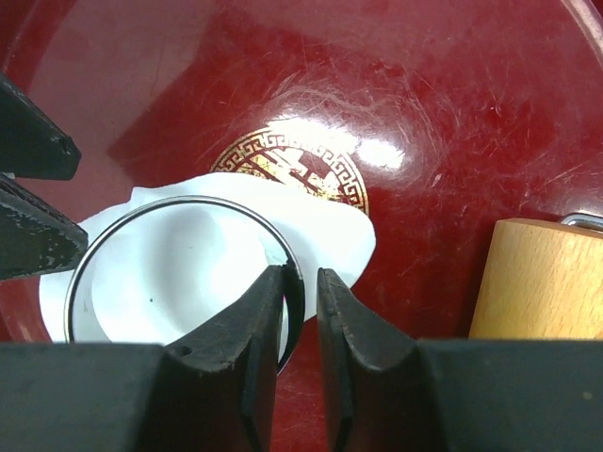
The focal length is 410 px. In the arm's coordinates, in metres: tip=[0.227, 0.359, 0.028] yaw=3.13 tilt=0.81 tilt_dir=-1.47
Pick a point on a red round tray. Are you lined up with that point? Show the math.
Red round tray: pixel (503, 113)
Spot straight below the gripper: (305, 266)
Offset right in the picture ≈ 0.077 m
Offset up in the picture ≈ 0.062 m
Picture right, in the arm's axes = (cos(yaw), sin(yaw)) = (cos(3.13), sin(3.13)) = (-1.000, 0.012)
Picture up, in the arm's axes = (-sin(yaw), cos(yaw)) = (-0.012, -1.000)
Move = offset right * picture right + offset up * picture up = 0.077 * (-1.000, 0.012) + 0.062 * (-0.012, -1.000) = (-0.078, -0.061) m
Target = tip + move = (0.227, 0.359) + (-0.078, -0.061) = (0.149, 0.298) m
Length of the move = sqrt((-0.078)^2 + (-0.061)^2) = 0.099 m
Lined up (within 0.02 m)? 0.099 >= 0.02, so no
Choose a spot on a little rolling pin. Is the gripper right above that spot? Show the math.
Little rolling pin: pixel (556, 264)
Spot straight below the gripper: (305, 266)
Offset right in the picture ≈ 0.081 m
Offset up in the picture ≈ 0.009 m
Picture right, in the arm's axes = (cos(yaw), sin(yaw)) = (cos(3.13), sin(3.13)) = (-1.000, 0.012)
Picture up, in the arm's axes = (-sin(yaw), cos(yaw)) = (-0.012, -1.000)
Move = offset right * picture right + offset up * picture up = 0.081 * (-1.000, 0.012) + 0.009 * (-0.012, -1.000) = (-0.081, -0.008) m
Target = tip + move = (0.227, 0.359) + (-0.081, -0.008) = (0.146, 0.351) m
Length of the move = sqrt((-0.081)^2 + (-0.008)^2) = 0.081 m
Lined up (within 0.02 m)? 0.081 >= 0.02, so no
